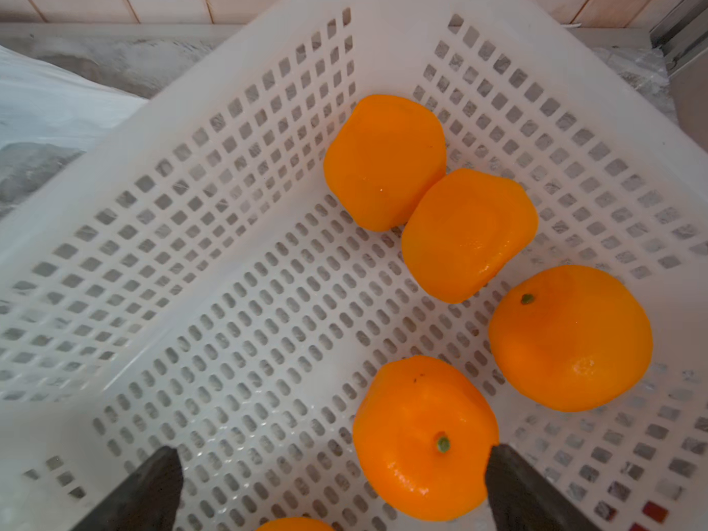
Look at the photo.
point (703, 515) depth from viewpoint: 13.3 cm
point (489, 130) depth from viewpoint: 19.7 cm
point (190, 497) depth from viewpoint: 19.2 cm
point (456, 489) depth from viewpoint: 16.4 cm
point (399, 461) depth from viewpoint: 16.5 cm
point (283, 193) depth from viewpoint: 21.2 cm
